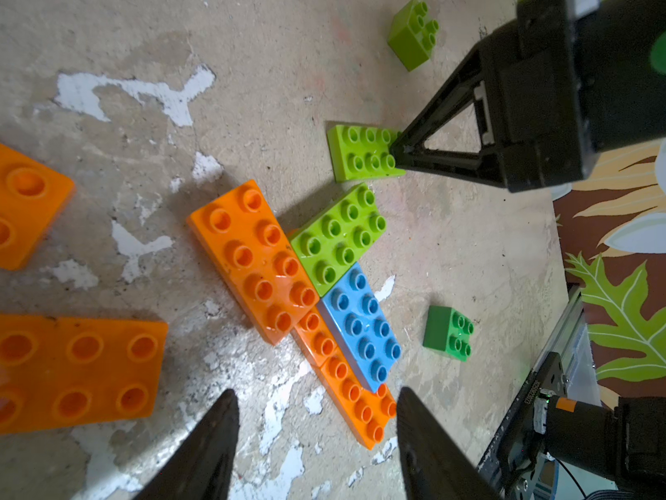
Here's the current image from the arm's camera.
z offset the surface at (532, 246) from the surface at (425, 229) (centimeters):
16.3
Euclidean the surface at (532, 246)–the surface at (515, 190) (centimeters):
33.6
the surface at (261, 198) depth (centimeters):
12.3
